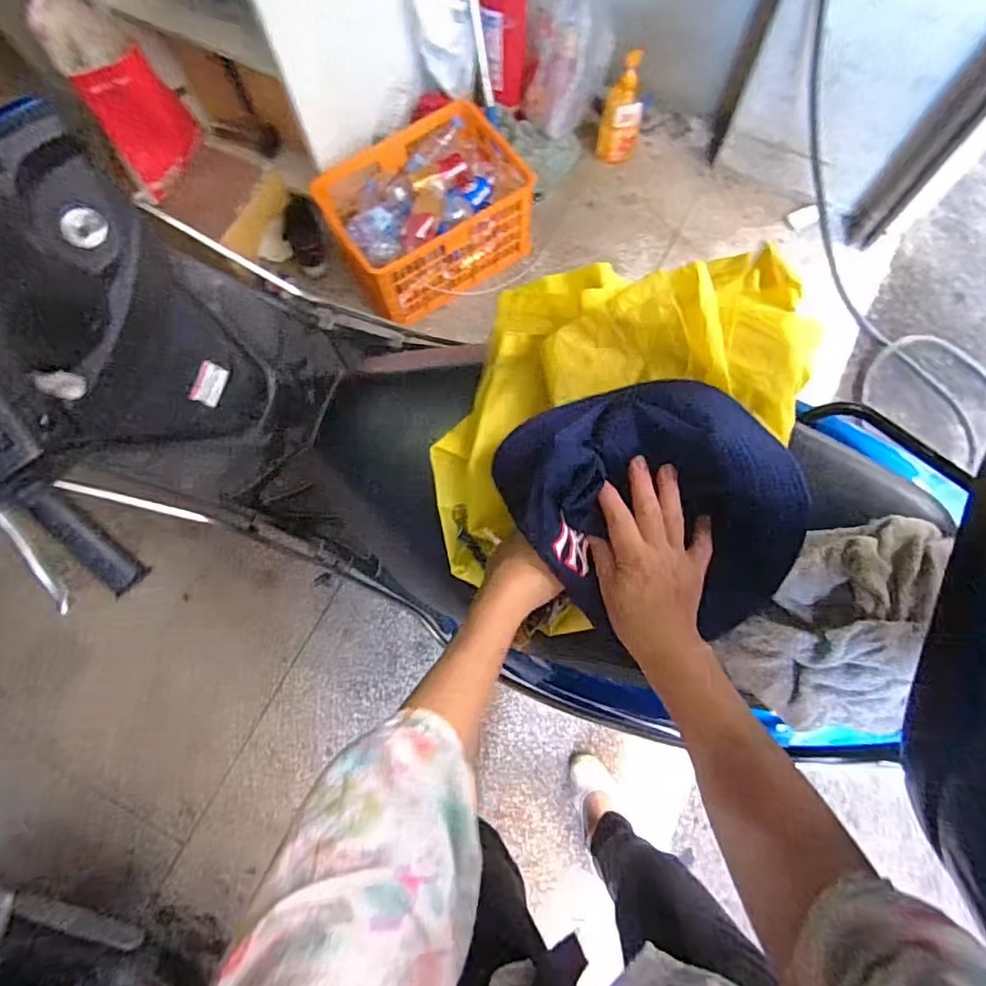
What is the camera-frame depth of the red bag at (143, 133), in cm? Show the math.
Edges: (79, 73), (160, 199)
Real size across the line of sight ≈ 34.6 cm
Apparent size = √((160 - 79)² + (199 - 73)²) = 150 px
Focal length ≈ 560 px
Distance from the camera = focal length · real size / apparent size = 560 · 34.6 / 150 = 129.2 cm
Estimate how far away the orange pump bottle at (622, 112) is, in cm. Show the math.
Edges: (635, 48), (612, 163)
Real size across the line of sight ≈ 30.0 cm
Apparent size = √((635 - 612)² + (163 - 48)²) = 117 px
Distance from the camera = focal length · real size / apparent size = 560 · 30.0 / 117 = 143.6 cm
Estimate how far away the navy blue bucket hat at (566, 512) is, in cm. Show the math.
Edges: (500, 496), (809, 498)
Real size across the line of sight ≈ 26.2 cm
Apparent size = √((809 - 500)² + (498 - 496)²) = 309 px
Distance from the camera = focal length · real size / apparent size = 560 · 26.2 / 309 = 47.5 cm
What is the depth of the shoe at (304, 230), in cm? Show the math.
Edges: (292, 192), (314, 277)
Real size across the line of sight ≈ 23.9 cm
Apparent size = √((314 - 292)² + (277 - 192)²) = 88 px
Distance from the camera = focal length · real size / apparent size = 560 · 23.9 / 88 = 152.1 cm
